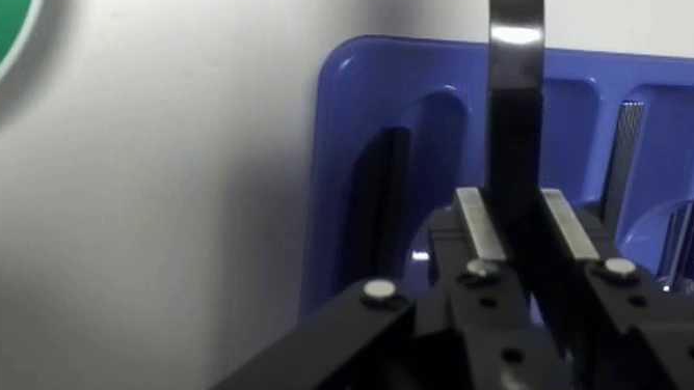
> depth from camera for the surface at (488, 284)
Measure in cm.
12.2
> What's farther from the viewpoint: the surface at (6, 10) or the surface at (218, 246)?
surface at (218, 246)
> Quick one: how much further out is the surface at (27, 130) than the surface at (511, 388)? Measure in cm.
20.9
